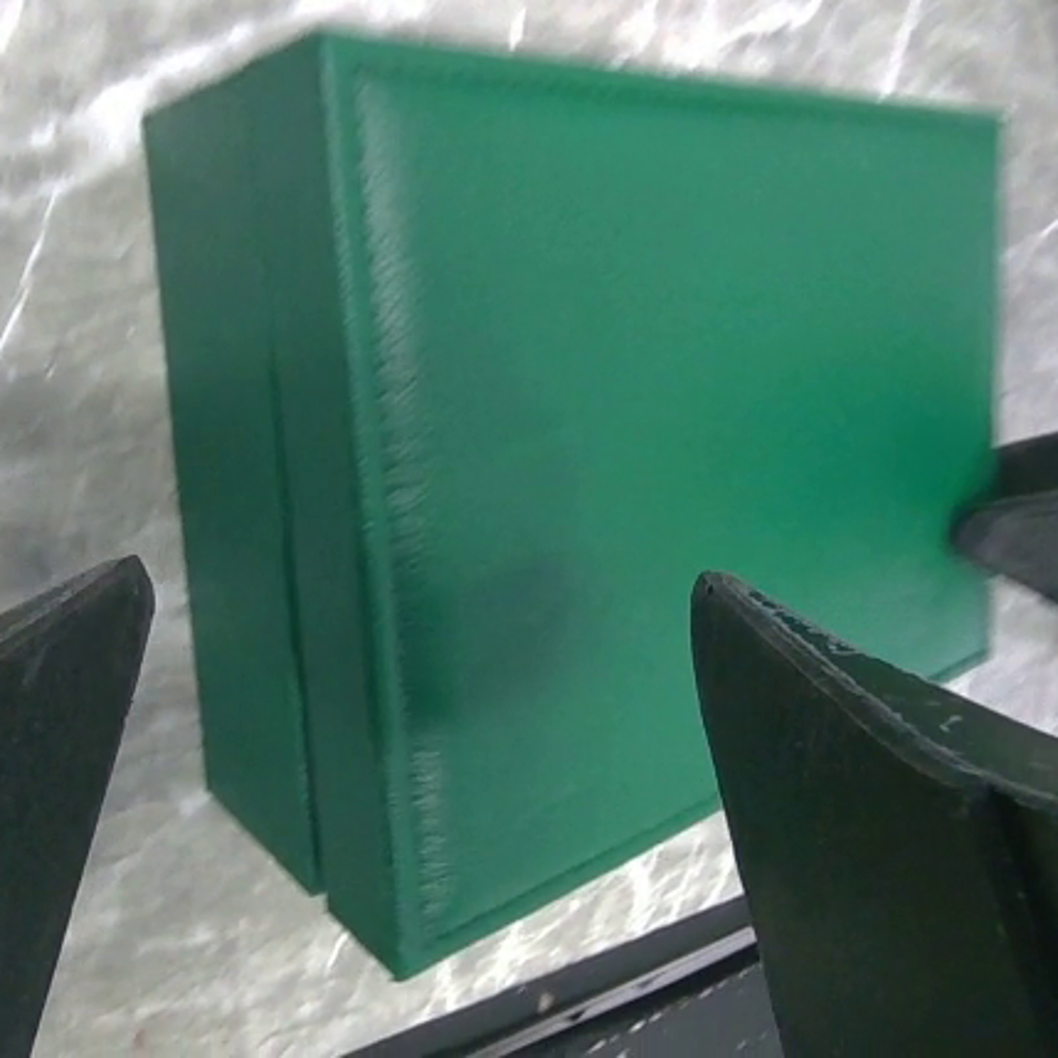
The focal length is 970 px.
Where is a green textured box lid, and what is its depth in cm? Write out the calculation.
Position in the image: (541, 341)
Edge pixels: (559, 894), (573, 68)
Apparent size = √((573 − 559)² + (894 − 68)²) = 826 px
True size ≈ 16.6 cm
Distance = focal length × true size ÷ apparent size = 970 × 16.6 ÷ 826 = 19.5 cm
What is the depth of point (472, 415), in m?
0.174
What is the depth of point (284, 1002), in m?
0.278
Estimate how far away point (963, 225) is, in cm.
27.0
